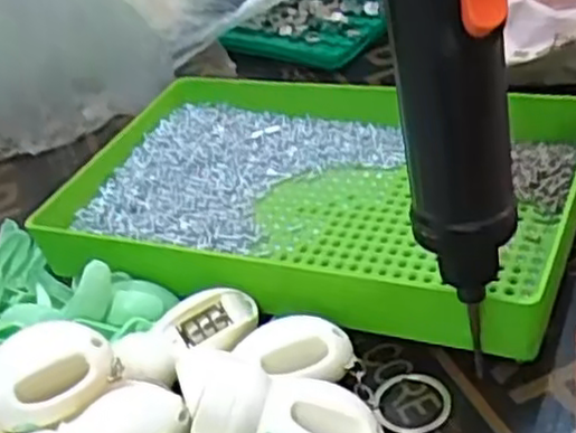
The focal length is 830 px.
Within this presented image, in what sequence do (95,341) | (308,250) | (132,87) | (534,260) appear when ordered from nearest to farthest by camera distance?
(95,341) < (534,260) < (308,250) < (132,87)

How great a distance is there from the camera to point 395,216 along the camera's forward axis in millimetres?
384

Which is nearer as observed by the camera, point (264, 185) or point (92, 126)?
point (264, 185)

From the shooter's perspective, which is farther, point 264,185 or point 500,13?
point 264,185

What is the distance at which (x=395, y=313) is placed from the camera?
327 millimetres

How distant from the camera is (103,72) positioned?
484 mm

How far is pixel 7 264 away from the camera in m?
0.429

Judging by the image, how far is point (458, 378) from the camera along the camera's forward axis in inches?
12.55

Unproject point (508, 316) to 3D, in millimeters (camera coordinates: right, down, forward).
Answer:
(80, 36, 298)

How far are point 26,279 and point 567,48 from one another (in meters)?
0.302

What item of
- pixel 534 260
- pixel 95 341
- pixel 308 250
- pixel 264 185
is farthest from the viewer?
pixel 264 185

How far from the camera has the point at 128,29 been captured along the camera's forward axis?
472 mm

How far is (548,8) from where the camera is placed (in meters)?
0.452

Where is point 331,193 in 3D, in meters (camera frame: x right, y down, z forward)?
(0.022, -0.012, 0.416)

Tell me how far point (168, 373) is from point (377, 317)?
85 millimetres

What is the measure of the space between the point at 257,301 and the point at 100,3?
19.4 centimetres

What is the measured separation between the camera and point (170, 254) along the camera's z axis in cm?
36.2

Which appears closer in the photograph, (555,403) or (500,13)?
(500,13)

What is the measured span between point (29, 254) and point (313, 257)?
150 millimetres

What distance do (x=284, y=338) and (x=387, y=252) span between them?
2.93 inches

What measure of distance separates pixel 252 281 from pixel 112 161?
0.463ft

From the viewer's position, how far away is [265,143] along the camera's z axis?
448 mm

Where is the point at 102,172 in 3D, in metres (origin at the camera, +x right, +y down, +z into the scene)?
(-0.098, -0.023, 0.445)
